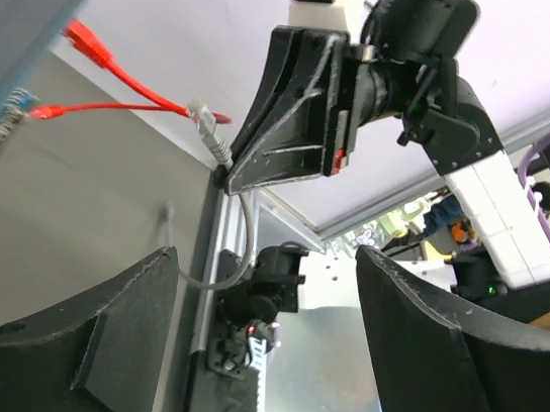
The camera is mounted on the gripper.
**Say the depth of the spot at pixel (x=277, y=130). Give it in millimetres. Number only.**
268

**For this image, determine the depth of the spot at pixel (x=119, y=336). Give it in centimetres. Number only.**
9.1

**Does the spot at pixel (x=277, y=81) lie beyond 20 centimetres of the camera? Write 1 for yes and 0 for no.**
1

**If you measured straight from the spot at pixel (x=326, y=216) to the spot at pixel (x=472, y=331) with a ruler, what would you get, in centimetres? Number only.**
86.2

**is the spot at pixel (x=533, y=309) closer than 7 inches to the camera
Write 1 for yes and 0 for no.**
0

